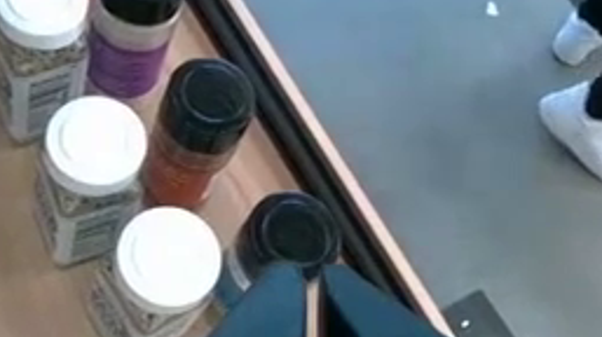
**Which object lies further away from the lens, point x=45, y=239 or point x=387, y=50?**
point x=387, y=50

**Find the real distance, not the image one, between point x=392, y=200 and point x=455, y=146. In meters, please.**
~0.215 m

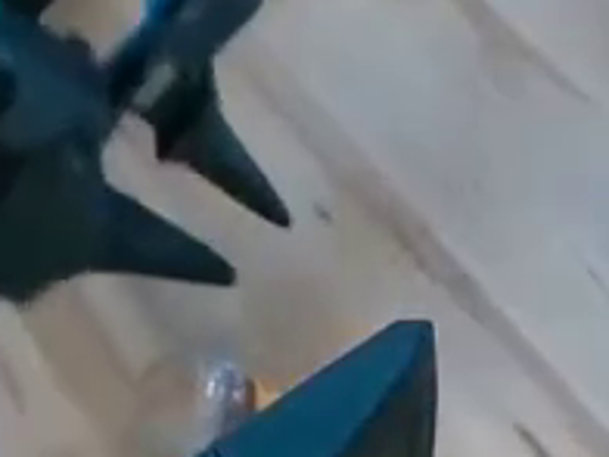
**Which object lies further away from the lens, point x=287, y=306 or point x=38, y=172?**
point x=287, y=306

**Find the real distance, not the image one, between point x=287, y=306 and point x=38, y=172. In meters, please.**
~0.163 m

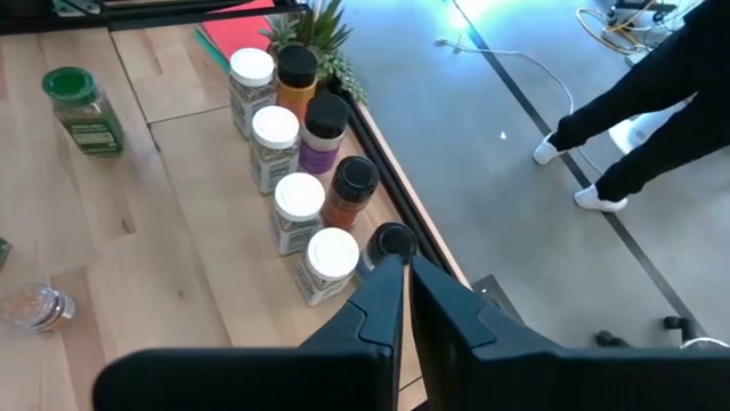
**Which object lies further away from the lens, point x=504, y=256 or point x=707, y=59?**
point x=504, y=256

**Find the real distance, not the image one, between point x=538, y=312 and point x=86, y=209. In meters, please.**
~1.444 m

